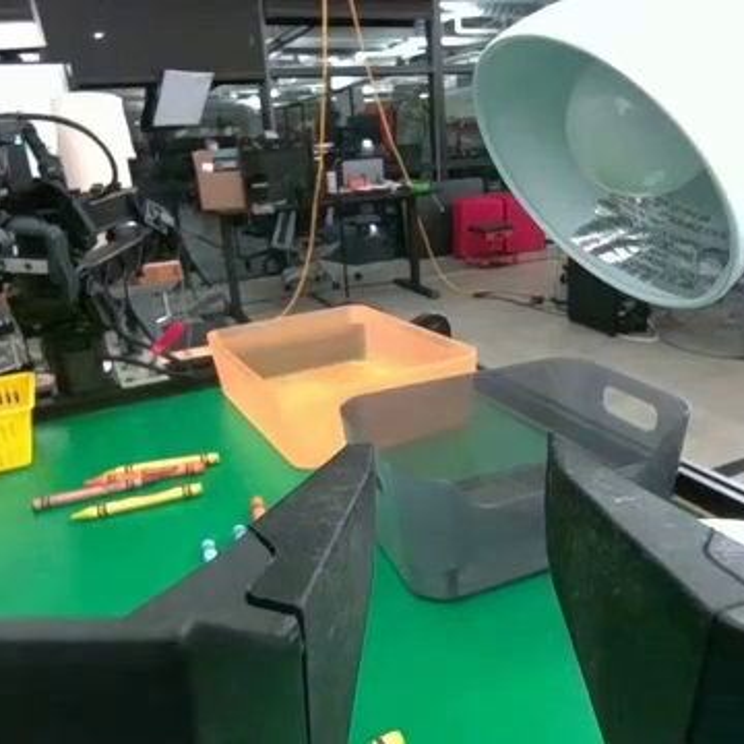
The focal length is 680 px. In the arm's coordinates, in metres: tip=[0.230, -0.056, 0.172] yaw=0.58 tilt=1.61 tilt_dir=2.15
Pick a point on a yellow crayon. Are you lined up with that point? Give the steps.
Yellow crayon: at (187, 492)
Where the gripper would land if lowered straight down: below the picture
Offset right in the picture ≈ -0.183 m
Offset up in the picture ≈ 0.347 m
Picture right, in the arm's axes = (cos(yaw), sin(yaw)) = (cos(0.58), sin(0.58)) = (0.836, 0.548)
Picture up, in the arm's axes = (-sin(yaw), cos(yaw)) = (-0.548, 0.836)
Move = offset right × picture right + offset up × picture up = -0.183 × (0.836, 0.548) + 0.347 × (-0.548, 0.836) = (-0.343, 0.190) m
New position = tip + move = (0.230, -0.056) + (-0.343, 0.190) = (-0.113, 0.134) m
Distance to move = √((-0.343)² + 0.190²) = 0.392 m
Lined up (within 0.02 m)? 0.392 ≥ 0.02, so no
